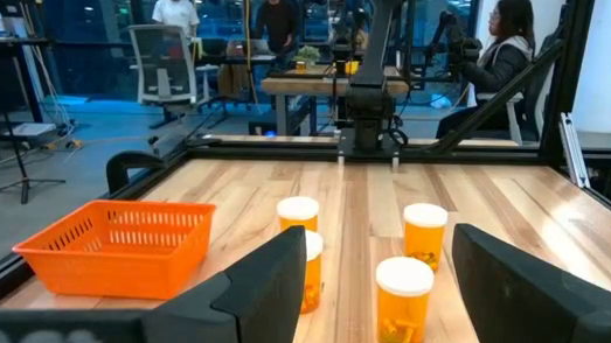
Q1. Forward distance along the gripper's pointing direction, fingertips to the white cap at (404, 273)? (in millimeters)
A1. 154 millimeters.

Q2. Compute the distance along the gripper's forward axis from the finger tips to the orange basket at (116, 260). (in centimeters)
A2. 20.4 centimeters.

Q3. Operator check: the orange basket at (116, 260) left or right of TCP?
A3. Left.

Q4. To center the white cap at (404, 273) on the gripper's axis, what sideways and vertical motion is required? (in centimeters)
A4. Right: 3.3 centimeters, then down: 11.5 centimeters.

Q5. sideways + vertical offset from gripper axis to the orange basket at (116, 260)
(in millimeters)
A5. Left: 227 millimeters, then down: 137 millimeters.

